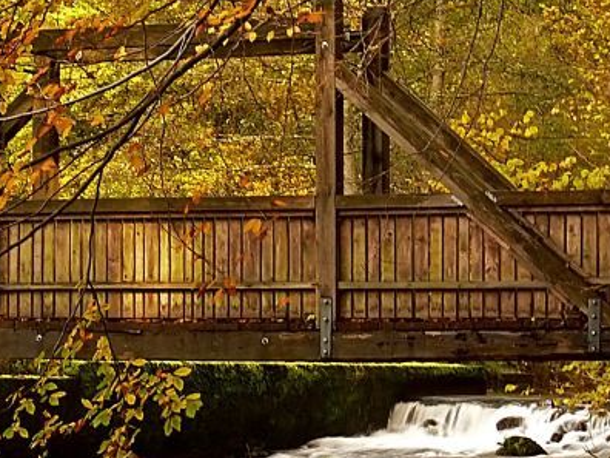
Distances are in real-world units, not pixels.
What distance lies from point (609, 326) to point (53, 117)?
841 centimetres

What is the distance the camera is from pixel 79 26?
17.8 feet

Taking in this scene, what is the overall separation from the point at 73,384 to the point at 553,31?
927cm

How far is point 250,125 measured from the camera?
1861 cm

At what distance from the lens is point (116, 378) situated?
254 inches

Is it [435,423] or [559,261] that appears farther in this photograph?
[435,423]

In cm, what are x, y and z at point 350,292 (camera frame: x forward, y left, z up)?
(1306, -38, -53)

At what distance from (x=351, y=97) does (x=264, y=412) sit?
12.0m

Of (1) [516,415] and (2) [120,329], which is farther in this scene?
(1) [516,415]

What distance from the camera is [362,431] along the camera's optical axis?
25652 millimetres

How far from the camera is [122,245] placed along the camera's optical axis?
1356 cm

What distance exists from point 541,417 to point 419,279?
1206 centimetres

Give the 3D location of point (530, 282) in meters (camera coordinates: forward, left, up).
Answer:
(12.85, -1.84, -0.44)

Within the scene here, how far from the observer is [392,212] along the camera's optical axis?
13.1 m

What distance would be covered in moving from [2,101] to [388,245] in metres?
8.19

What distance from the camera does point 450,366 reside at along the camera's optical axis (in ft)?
91.2

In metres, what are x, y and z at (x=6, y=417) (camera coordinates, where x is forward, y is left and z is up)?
(19.70, 3.75, -2.36)

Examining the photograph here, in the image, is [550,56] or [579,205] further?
[550,56]

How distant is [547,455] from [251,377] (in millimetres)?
4851

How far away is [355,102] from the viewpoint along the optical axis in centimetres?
1306

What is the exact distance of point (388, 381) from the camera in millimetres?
26517
